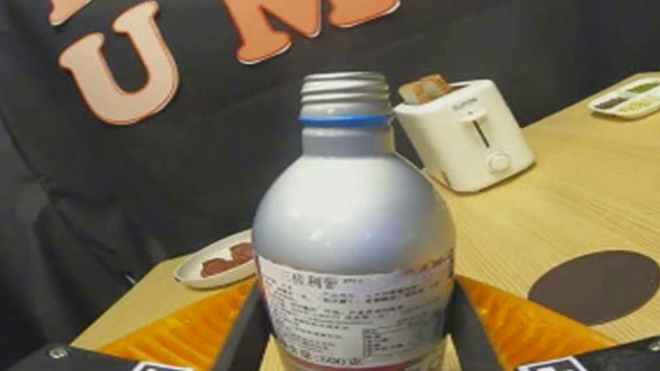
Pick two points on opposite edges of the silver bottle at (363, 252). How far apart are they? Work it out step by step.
True span: about 5.5 cm
Opposite edges: (256, 252), (452, 252)
Apparent span = 452 - 256 = 196 px
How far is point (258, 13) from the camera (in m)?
0.853
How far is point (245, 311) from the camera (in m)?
0.115
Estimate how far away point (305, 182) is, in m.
0.117
